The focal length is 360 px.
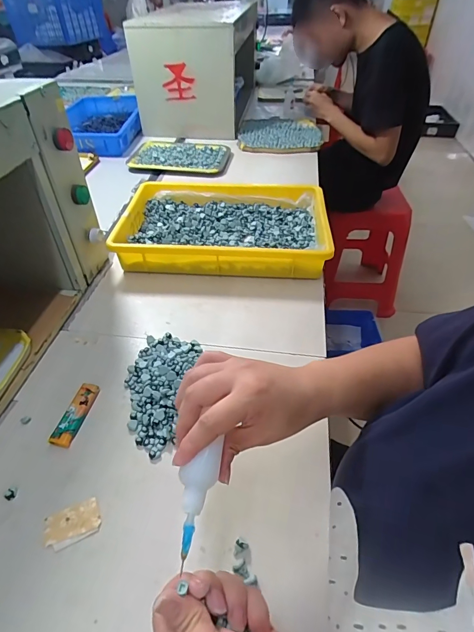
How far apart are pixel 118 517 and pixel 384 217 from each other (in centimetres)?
136.4

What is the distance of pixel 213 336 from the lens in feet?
1.712

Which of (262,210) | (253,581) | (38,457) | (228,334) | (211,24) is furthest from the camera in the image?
(211,24)

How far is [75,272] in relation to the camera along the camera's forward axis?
0.575 m

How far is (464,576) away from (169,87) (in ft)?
4.062

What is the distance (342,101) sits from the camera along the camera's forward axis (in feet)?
4.445

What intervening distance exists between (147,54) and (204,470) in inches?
44.85

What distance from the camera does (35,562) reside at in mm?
324

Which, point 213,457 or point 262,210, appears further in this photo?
point 262,210

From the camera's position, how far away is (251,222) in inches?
28.77

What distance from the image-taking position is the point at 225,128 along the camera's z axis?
1.144 metres

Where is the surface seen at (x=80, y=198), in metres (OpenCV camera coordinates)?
(-0.235, -0.176, 0.546)

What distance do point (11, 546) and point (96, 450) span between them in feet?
0.346

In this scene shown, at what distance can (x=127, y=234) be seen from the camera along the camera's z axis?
0.651 meters

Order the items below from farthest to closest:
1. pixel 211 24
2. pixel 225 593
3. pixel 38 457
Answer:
pixel 211 24 > pixel 38 457 > pixel 225 593

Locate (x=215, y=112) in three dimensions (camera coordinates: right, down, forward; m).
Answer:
(-0.065, -0.619, 1.106)

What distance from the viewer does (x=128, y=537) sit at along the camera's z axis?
1.112ft

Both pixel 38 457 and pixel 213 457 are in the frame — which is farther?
pixel 38 457

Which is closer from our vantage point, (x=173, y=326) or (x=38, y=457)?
(x=38, y=457)

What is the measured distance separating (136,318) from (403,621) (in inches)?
17.91

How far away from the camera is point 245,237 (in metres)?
0.705

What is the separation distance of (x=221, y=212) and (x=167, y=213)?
0.368 ft

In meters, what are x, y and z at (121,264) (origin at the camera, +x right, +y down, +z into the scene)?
(-0.202, -0.090, 0.635)
